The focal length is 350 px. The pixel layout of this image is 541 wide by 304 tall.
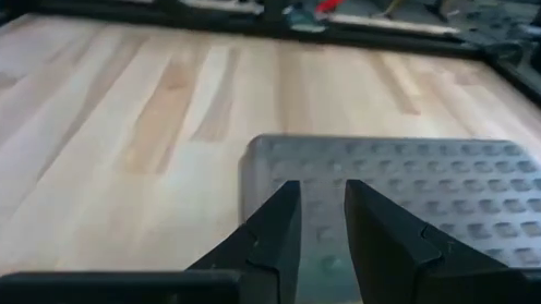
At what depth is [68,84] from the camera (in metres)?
0.388

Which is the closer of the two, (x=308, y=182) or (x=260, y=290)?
(x=260, y=290)

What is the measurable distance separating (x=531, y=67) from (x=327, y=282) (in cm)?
365.7

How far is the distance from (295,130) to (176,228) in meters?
0.160

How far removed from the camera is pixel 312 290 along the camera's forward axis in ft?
0.500

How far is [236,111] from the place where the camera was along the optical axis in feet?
1.232

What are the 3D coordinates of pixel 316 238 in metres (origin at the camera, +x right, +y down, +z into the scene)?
(0.023, 0.042, 0.173)

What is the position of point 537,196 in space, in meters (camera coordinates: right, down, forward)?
(0.164, 0.028, 0.205)

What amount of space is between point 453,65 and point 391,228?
1.865 feet

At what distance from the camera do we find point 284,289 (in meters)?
0.063

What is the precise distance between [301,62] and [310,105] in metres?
0.121

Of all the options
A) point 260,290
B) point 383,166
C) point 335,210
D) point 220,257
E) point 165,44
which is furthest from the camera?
point 165,44

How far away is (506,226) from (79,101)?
0.375m

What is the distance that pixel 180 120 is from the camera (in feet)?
1.157

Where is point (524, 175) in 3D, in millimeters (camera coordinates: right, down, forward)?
(166, 16, 220)

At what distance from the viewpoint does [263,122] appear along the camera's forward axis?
364 millimetres

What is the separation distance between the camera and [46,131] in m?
0.321

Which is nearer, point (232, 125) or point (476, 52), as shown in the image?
point (232, 125)

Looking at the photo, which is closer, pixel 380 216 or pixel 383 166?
pixel 380 216

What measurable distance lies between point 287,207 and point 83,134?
0.290 metres

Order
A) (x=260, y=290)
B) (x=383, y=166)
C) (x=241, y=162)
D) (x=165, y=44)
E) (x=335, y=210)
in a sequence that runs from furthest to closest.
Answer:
1. (x=165, y=44)
2. (x=241, y=162)
3. (x=383, y=166)
4. (x=335, y=210)
5. (x=260, y=290)

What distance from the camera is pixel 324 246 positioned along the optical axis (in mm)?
169

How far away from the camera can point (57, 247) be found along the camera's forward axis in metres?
0.229
